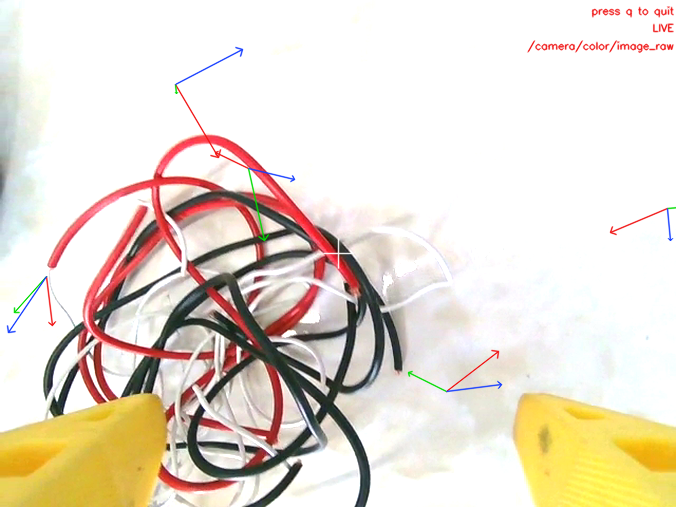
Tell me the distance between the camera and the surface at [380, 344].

159 mm

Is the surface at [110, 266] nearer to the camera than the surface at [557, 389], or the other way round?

the surface at [557, 389]

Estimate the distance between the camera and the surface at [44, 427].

73 mm

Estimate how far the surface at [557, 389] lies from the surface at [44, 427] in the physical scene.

157 mm

